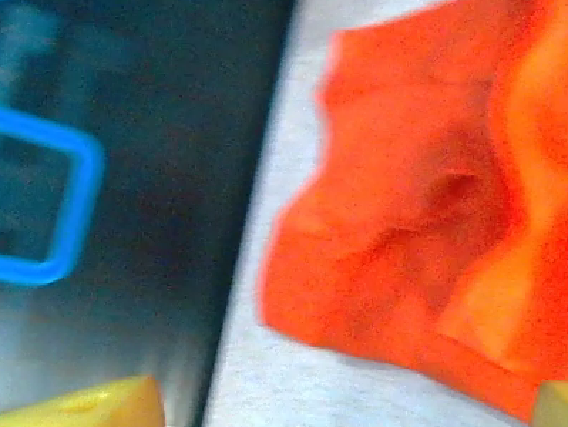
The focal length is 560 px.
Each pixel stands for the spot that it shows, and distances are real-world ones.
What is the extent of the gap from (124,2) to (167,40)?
49 mm

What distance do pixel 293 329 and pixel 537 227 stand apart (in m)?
0.216

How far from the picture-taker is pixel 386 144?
35.3 centimetres

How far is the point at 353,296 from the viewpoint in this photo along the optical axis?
356 millimetres

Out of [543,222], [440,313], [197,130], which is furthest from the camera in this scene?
[197,130]

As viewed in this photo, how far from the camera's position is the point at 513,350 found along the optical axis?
248mm

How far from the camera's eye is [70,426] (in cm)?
7.7

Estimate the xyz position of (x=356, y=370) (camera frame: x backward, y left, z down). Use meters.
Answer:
(-0.361, -0.048, 0.103)

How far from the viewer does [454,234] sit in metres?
0.293

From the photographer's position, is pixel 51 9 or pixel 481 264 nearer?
pixel 481 264

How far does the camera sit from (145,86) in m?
0.523

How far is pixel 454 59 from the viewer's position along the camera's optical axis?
32.2 cm

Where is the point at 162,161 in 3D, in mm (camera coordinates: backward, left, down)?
(-529, 112, -49)

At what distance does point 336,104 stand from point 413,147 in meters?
0.111

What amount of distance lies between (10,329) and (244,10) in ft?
1.204

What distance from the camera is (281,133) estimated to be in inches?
21.10

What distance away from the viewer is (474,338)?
0.846 ft

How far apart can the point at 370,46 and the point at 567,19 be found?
0.197 metres

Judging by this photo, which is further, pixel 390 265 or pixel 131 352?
pixel 131 352

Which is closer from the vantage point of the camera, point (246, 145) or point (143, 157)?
point (143, 157)

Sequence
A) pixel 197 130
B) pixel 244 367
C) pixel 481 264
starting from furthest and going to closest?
1. pixel 197 130
2. pixel 244 367
3. pixel 481 264

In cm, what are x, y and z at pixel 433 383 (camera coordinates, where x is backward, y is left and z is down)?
(-30.4, -8.4, 9.5)

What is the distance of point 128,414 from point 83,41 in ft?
1.557
